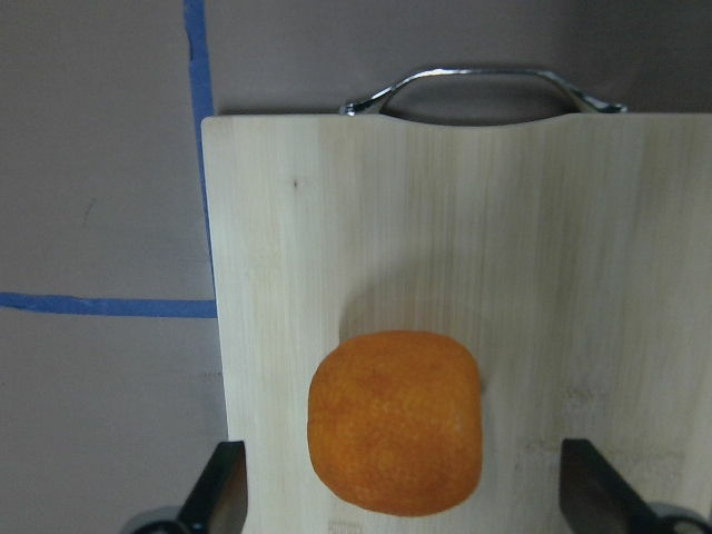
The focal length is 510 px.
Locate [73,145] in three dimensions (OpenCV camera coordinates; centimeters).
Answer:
(-13.4, -5.7, 24.1)

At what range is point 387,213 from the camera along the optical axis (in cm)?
21.9

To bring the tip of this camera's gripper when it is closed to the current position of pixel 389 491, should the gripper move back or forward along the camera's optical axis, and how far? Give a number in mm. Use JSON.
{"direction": "forward", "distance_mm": 19}

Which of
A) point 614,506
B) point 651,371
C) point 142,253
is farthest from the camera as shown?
point 142,253

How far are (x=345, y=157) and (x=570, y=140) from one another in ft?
0.292

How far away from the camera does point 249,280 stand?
0.238 meters

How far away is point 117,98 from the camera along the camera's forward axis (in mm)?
230

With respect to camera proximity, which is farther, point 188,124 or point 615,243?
point 188,124

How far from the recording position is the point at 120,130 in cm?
23.5

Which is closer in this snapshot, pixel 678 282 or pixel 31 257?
pixel 678 282

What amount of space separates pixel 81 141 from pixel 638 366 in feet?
0.887

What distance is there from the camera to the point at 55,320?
273 mm

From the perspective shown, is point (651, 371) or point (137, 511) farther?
point (137, 511)

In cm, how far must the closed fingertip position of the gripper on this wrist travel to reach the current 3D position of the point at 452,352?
5.1

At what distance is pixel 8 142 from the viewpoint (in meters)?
0.245

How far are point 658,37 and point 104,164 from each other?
0.788 ft

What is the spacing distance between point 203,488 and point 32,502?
0.278 m

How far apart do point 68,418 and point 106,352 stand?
5.5 centimetres

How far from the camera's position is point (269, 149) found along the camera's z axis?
218 millimetres

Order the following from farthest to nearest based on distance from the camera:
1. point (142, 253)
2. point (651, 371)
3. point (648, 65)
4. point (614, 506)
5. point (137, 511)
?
point (137, 511), point (142, 253), point (651, 371), point (648, 65), point (614, 506)

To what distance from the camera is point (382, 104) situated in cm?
21.1

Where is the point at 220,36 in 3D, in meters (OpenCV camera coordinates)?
(-0.059, -0.096, 0.216)

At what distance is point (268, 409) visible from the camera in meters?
0.259

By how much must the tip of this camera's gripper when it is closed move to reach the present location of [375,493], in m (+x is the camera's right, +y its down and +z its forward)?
(-0.007, 0.022, 0.021)

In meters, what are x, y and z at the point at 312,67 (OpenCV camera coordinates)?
(-0.020, -0.083, 0.214)

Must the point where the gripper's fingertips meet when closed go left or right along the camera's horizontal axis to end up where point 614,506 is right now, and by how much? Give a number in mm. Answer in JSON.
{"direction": "right", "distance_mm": 44}

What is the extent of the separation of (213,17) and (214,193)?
0.073 m
